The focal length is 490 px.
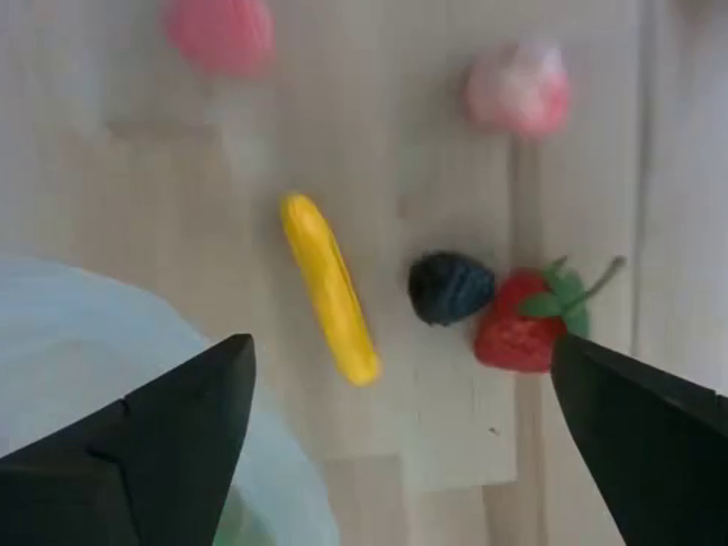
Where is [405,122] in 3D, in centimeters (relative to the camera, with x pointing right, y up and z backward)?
(1.3, 4.7, -15.3)

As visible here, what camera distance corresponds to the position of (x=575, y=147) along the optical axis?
0.157m

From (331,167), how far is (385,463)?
0.376 ft

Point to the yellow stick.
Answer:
[329, 308]

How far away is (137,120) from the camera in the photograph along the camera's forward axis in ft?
0.498

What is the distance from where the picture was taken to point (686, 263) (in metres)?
0.173

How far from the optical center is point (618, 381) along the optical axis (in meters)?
0.085

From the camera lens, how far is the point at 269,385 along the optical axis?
0.592 ft

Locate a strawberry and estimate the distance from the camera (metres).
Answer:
(525,322), 0.161 metres

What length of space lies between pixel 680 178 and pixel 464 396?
0.106 metres

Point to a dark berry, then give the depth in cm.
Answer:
[452,288], 15.9 cm

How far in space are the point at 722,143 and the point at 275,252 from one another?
15.3 cm

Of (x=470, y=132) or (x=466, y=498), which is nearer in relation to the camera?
(x=470, y=132)

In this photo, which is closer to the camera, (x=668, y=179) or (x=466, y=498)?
(x=668, y=179)

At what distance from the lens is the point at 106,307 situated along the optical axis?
6.68 inches

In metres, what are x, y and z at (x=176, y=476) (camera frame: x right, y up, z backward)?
(-0.026, -0.029, -0.070)

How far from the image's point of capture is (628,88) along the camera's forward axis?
15.3 cm

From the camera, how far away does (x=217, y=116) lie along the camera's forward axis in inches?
5.92

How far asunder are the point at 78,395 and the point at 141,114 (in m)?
0.100

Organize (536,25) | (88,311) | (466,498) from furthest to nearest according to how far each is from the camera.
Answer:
(466,498) > (88,311) > (536,25)
